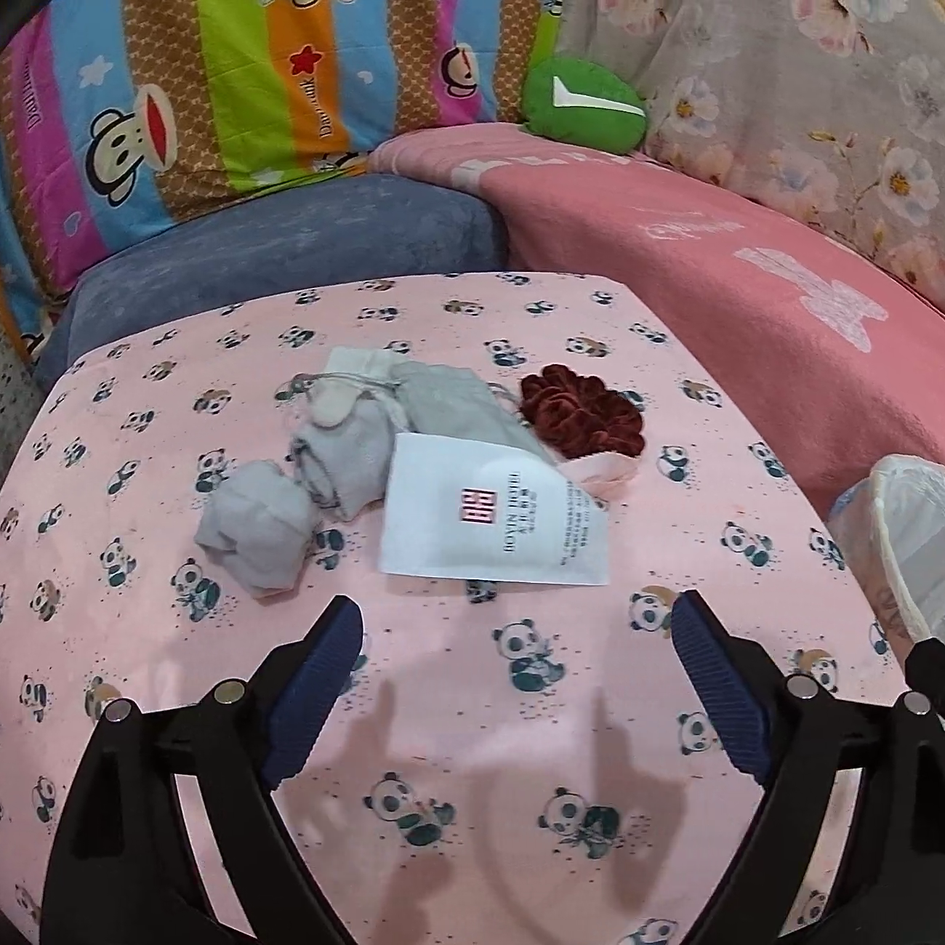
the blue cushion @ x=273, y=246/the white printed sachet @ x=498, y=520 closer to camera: white printed sachet
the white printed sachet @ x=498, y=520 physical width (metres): 0.06
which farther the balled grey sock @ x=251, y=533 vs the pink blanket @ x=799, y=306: pink blanket
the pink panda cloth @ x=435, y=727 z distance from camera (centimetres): 16
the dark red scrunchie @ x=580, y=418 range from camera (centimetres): 25
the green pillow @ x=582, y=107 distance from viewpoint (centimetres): 85
